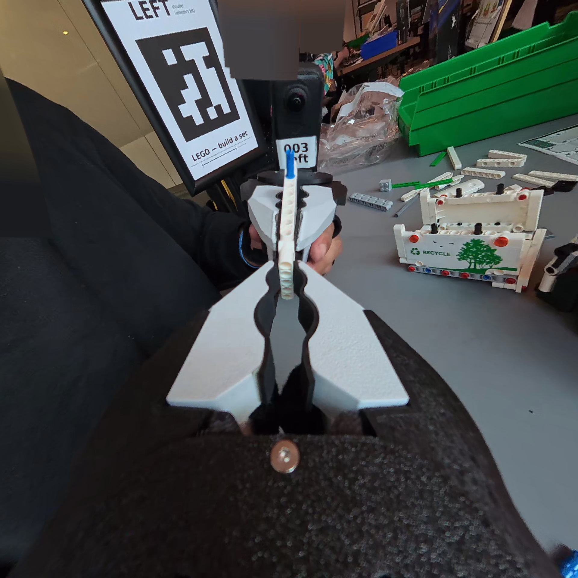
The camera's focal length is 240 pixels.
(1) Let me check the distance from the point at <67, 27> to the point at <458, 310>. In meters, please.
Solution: I'd say 3.21 meters.
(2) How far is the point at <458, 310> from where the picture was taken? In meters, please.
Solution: Estimated at 0.21 meters.
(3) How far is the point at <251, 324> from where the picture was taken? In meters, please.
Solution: About 0.09 meters from the camera.
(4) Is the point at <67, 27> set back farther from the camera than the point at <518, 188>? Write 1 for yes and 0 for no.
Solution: 1
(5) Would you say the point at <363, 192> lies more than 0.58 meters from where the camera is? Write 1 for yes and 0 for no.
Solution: 0
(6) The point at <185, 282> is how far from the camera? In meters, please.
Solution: The camera is 0.36 meters from the point at <185, 282>.
